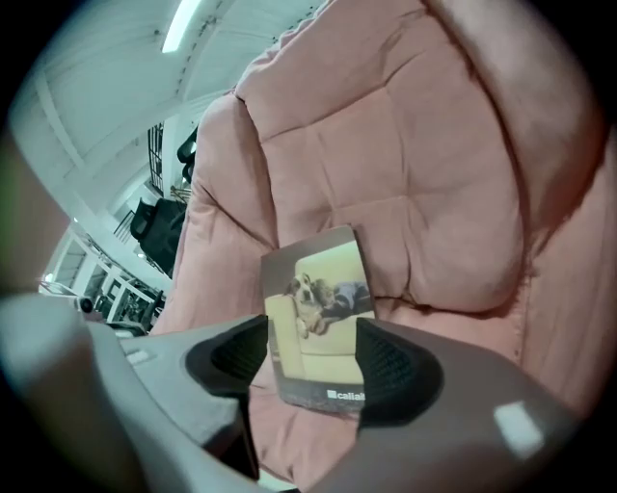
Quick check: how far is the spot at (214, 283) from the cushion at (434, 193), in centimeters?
33.5 cm
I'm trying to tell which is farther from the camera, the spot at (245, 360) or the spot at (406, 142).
the spot at (406, 142)
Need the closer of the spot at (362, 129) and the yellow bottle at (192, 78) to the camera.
not in the image
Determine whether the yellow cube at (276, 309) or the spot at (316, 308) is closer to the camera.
no yellow cube visible
